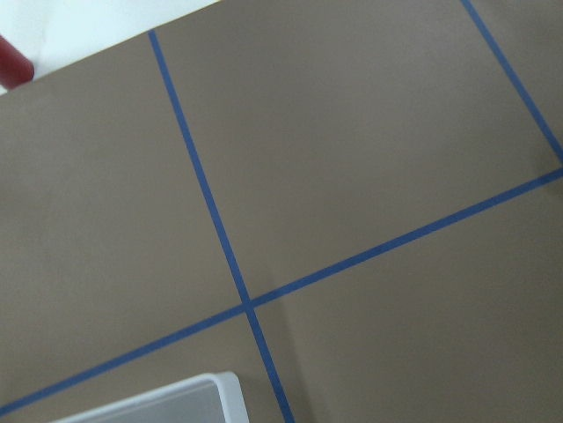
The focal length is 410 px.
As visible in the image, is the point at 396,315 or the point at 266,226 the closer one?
the point at 396,315

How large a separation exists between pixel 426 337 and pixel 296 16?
439 mm

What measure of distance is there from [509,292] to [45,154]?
0.59m

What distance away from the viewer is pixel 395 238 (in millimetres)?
467

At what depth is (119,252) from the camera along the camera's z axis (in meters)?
0.50

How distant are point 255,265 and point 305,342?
102 millimetres

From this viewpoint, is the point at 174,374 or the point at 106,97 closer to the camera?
the point at 174,374

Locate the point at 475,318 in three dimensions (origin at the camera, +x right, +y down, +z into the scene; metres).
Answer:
(0.206, 0.111, 0.436)

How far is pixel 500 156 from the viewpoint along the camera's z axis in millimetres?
476

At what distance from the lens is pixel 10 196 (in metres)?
0.54

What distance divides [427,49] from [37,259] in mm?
558

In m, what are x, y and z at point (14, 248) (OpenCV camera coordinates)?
(-0.340, 0.044, 0.518)

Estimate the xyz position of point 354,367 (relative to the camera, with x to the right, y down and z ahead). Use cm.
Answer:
(7.7, 16.4, 43.7)

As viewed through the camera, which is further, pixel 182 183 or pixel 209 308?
pixel 182 183

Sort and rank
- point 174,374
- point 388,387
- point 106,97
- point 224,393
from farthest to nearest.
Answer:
point 106,97 → point 174,374 → point 388,387 → point 224,393

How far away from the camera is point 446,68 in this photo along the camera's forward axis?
51.1 cm

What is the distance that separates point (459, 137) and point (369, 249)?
0.17m

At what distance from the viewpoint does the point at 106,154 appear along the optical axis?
537 mm

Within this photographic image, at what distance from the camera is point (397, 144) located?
49.4cm

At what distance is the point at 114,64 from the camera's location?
57.0 centimetres

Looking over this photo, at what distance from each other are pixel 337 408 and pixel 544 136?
1.274 ft

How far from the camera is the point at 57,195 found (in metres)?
0.53

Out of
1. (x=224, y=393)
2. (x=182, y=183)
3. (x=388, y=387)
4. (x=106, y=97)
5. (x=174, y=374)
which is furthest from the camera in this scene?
(x=106, y=97)
